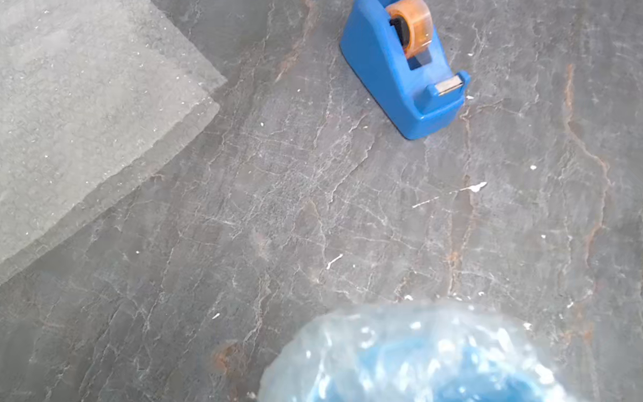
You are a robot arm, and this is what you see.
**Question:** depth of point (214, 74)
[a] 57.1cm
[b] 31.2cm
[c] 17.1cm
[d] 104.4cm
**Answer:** b

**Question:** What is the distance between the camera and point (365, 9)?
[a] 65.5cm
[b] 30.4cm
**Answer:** b

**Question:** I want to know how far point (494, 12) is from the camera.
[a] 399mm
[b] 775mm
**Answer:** a

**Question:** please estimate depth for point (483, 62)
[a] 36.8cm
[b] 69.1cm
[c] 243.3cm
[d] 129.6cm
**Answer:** a

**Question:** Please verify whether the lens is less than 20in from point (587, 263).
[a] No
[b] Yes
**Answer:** b

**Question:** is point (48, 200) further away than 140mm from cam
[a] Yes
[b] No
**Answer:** a

